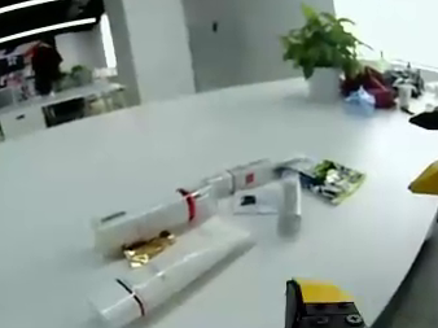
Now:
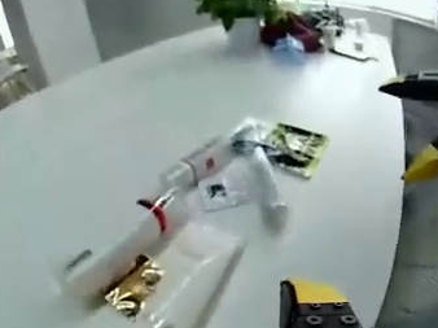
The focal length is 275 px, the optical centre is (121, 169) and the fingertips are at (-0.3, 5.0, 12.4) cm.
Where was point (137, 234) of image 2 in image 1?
[167, 211]
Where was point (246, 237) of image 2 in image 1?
[259, 236]
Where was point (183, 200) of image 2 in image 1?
[216, 201]
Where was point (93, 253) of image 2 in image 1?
[127, 214]
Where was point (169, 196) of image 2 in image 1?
[204, 192]
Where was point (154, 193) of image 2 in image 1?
[193, 187]
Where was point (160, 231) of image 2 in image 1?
[188, 218]
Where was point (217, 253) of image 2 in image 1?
[227, 239]
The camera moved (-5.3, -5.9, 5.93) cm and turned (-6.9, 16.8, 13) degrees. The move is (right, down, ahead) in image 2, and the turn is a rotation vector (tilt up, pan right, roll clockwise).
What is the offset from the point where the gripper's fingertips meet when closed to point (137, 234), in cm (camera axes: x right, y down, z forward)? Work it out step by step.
Match in image 1: (167, 211)
Lens distortion: small
Corrected for the turn = (167, 211) rotated by (6.9, -16.8, -13) degrees = (91, 175)
Parallax in y = 175 − 234 = -59 px
Pixels from centre = 175 − 169 = 6 px
Depth = (focal length × move down − pixels from centre × move ahead) / parallax = (275 × (-5.9) − 6 × 5.93) / (-59) = (-1622.5 − 35.58) / (-59) = -1658.08 / (-59) = 28.1 cm
Right of the camera ≈ 1.7 cm
Down from the camera ≈ 6.8 cm
Offset = (right, down, depth) − fingertips = (1.7, 6.8, 28.1) − (-0.3, 5.0, 12.4) = (2.0, 1.8, 15.7) cm
Would the fingertips close on that exact spot? no
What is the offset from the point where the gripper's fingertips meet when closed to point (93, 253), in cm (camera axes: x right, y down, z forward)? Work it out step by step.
Match in image 1: (127, 214)
Lens distortion: small
Corrected for the turn = (127, 214) rotated by (6.9, -16.8, -13) degrees = (52, 188)
Parallax in y = 188 − 253 = -65 px
Pixels from centre = 188 − 169 = 19 px
Depth = (focal length × move down − pixels from centre × move ahead) / parallax = (275 × (-5.9) − 19 × 5.93) / (-65) = (-1622.5 − 112.67) / (-65) = -1735.17 / (-65) = 26.7 cm
Right of the camera ≈ -2.8 cm
Down from the camera ≈ 8.4 cm
Offset = (right, down, depth) − fingertips = (-2.8, 8.4, 26.7) − (-0.3, 5.0, 12.4) = (-2.5, 3.4, 14.3) cm
Would the fingertips close on that exact spot? no
